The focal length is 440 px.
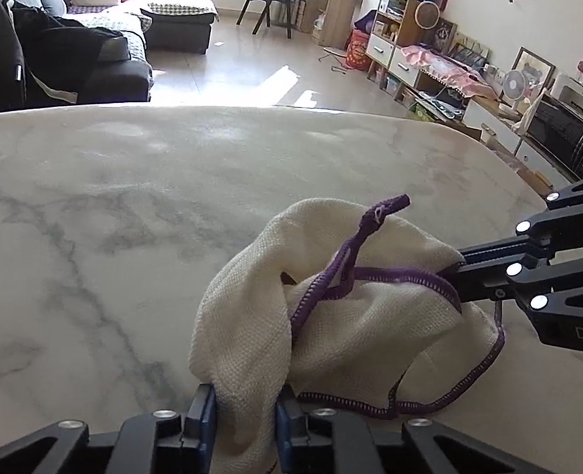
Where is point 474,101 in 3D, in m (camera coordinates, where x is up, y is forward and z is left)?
(0.821, 2.341, -1.096)

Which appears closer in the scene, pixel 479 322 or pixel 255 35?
pixel 479 322

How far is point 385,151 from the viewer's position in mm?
429

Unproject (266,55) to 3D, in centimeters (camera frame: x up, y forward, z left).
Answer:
(148.2, 332.3, 17.1)

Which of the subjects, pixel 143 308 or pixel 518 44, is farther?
pixel 518 44

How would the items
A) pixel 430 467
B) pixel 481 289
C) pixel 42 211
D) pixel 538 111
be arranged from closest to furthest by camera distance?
pixel 430 467 → pixel 481 289 → pixel 42 211 → pixel 538 111

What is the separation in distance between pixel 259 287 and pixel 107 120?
290 millimetres

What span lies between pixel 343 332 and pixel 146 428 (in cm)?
8.0

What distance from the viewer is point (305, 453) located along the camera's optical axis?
94 mm

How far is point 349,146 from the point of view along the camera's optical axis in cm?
41.7

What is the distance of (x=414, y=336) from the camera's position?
0.151 meters

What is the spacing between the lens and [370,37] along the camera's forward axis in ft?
10.865

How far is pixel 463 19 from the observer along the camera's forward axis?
2688 millimetres

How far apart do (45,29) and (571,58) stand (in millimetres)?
2470

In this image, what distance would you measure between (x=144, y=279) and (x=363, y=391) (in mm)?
131

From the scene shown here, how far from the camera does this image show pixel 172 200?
0.934 feet

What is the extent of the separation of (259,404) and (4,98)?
0.840 m

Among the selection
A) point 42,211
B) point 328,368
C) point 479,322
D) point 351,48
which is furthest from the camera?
point 351,48

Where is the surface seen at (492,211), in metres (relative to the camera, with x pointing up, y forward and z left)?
(0.030, 0.397, -0.198)

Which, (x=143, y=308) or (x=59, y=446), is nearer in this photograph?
(x=59, y=446)

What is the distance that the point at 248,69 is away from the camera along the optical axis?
2.934 meters

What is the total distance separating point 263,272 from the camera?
0.496 feet

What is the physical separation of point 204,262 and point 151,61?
2.872 meters
